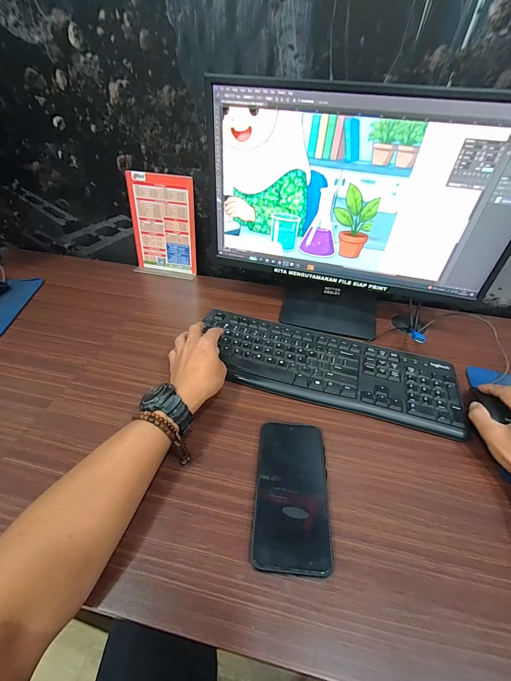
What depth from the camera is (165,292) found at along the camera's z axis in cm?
67.4

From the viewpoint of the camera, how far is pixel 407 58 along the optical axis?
443mm

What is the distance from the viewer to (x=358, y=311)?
60.8 cm

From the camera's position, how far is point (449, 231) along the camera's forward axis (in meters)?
0.47

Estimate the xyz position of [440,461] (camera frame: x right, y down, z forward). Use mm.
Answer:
(239, 157, 379)

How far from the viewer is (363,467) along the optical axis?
1.211ft

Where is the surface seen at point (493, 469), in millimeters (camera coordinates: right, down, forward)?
(300, 163, 371)

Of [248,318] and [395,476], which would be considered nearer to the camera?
[395,476]

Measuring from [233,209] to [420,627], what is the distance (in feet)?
1.95

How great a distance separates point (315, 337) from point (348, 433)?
17.9 cm

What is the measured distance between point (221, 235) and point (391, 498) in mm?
502

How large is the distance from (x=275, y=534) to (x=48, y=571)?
0.638ft

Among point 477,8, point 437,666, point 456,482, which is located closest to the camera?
point 437,666

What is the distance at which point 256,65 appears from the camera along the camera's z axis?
48.2 cm

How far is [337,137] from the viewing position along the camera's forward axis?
432mm

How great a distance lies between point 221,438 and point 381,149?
0.47m

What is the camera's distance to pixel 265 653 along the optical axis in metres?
0.24

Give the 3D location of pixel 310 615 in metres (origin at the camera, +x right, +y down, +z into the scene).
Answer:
(0.049, 0.245, 0.263)

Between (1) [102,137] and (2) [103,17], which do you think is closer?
(2) [103,17]

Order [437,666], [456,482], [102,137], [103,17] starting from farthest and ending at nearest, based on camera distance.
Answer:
1. [102,137]
2. [103,17]
3. [456,482]
4. [437,666]

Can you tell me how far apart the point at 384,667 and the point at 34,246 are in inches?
40.96

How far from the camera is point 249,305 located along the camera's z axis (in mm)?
641

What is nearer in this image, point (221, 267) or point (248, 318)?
point (248, 318)
